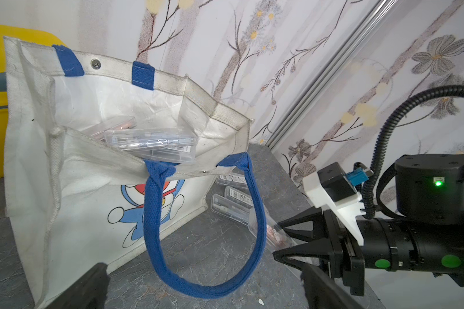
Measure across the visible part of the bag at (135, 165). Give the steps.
True size ≈ 29.3 cm
Endpoints: (4, 175), (249, 158)
Size in pixels = √((249 − 4)² + (175 − 158)²) = 246 px
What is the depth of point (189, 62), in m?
0.530
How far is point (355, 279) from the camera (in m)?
0.223
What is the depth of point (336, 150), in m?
0.699
